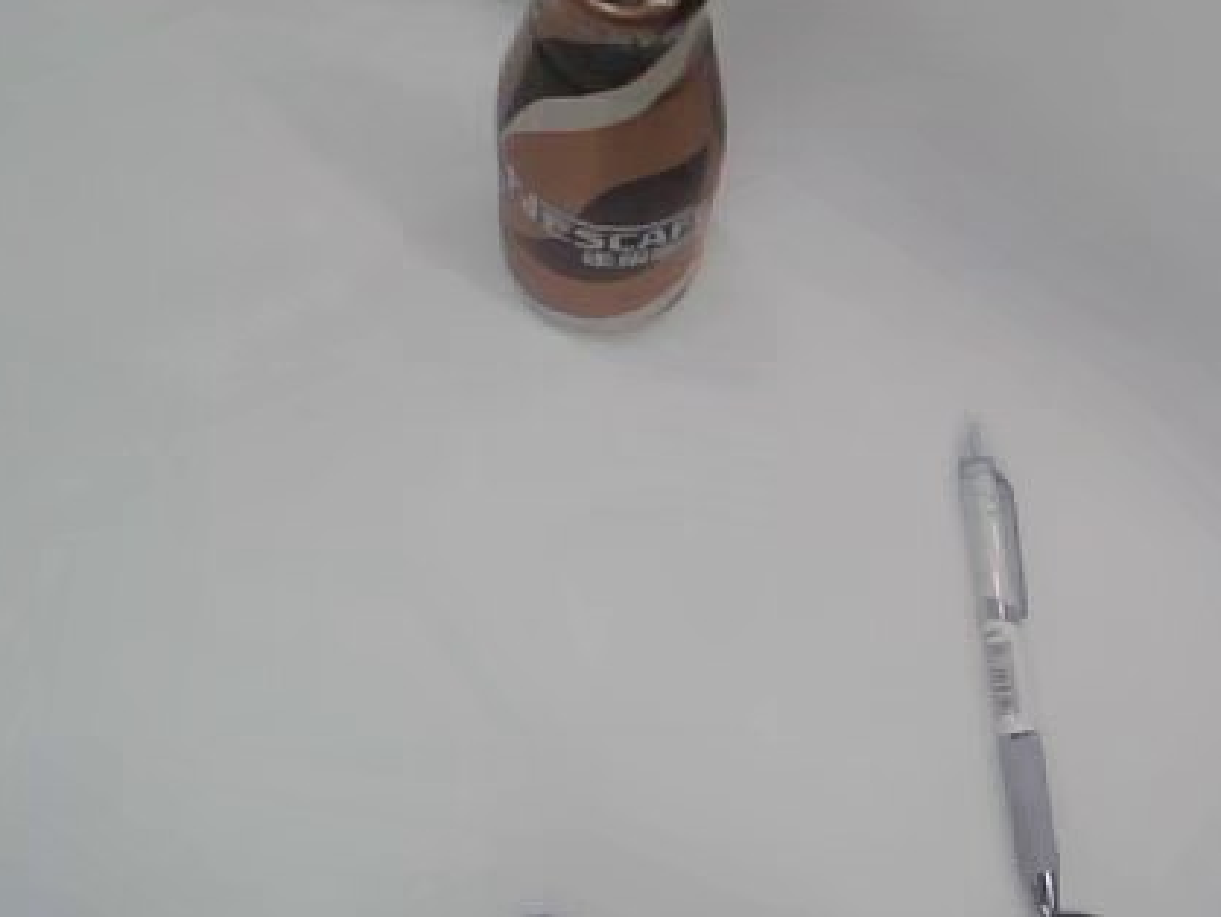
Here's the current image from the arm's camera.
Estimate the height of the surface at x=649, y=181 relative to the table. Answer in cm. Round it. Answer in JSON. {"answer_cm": 8}
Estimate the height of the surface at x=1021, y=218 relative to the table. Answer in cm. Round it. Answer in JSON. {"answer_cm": 0}
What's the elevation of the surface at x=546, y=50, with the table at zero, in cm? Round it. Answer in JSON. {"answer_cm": 11}
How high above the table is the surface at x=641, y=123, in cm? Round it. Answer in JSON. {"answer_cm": 10}
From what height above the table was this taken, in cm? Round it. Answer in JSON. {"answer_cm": 40}
